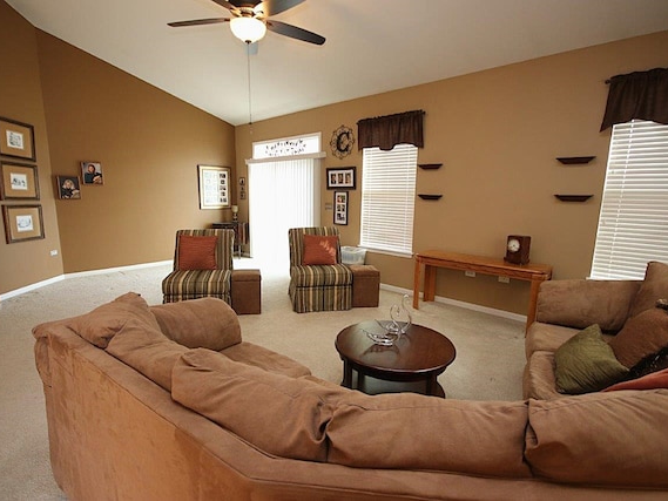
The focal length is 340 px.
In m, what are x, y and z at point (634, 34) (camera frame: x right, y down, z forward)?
(2.59, -1.87, 3.00)

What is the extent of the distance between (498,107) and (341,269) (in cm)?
252

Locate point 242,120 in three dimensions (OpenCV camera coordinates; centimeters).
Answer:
(-190, -270, 698)

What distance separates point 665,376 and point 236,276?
138 inches

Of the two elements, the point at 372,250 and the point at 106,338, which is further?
the point at 372,250

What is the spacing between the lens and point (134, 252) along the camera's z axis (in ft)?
19.8

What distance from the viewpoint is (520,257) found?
3.54 meters

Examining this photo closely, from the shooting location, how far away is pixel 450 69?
156 inches

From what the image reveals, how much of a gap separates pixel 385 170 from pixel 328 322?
2.41 meters

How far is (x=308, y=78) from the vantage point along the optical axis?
15.5 feet

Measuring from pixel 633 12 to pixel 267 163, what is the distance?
5.32 m

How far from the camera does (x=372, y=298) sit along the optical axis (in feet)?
13.7

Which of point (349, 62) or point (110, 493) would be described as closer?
point (110, 493)

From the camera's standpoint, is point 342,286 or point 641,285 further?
point 342,286

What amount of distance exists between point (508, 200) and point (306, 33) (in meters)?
2.71

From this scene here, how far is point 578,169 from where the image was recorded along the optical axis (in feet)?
11.2

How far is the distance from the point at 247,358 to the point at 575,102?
377 cm

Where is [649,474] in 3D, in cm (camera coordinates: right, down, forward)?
(58, 41, 63)

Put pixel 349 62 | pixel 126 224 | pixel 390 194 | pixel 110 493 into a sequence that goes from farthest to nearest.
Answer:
pixel 126 224, pixel 390 194, pixel 349 62, pixel 110 493

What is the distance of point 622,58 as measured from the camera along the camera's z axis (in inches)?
122

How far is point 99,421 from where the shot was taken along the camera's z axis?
1112mm

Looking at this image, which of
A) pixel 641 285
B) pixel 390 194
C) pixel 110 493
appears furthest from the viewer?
pixel 390 194

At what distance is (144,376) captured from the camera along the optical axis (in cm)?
103
